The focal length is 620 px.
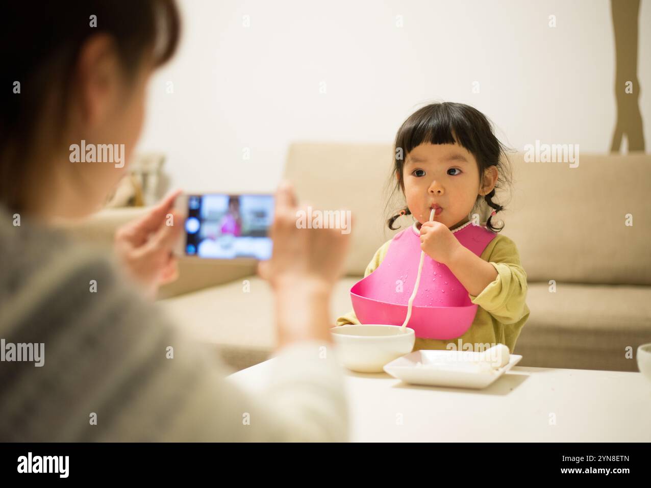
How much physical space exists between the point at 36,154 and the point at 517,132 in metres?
2.39

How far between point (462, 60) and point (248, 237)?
1714mm

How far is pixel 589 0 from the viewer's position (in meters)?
2.44

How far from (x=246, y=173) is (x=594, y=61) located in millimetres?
1562

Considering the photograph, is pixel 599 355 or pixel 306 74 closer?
pixel 599 355

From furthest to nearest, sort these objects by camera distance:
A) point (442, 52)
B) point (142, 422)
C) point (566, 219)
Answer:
point (442, 52)
point (566, 219)
point (142, 422)

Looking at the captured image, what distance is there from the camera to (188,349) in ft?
1.14

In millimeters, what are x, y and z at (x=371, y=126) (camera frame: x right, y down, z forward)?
(201, -518, 2741)

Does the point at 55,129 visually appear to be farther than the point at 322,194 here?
No

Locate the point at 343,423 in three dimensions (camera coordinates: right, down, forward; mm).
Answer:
(12, 119, 412)

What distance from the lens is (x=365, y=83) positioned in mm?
2753

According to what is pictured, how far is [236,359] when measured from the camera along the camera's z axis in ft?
5.67

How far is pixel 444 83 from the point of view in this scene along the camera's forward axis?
102 inches

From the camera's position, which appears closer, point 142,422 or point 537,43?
point 142,422

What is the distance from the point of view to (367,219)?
2.36 meters

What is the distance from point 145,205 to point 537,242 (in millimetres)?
1797

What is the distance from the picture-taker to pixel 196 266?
2.35m

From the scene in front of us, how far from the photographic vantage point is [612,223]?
2.16 metres

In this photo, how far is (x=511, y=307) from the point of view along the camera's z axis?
112cm

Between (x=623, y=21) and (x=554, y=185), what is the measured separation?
0.74 m

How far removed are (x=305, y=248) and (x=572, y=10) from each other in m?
2.38

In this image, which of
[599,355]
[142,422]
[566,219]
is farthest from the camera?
[566,219]

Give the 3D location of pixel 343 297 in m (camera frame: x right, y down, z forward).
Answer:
(0.06, 0.17, 2.03)
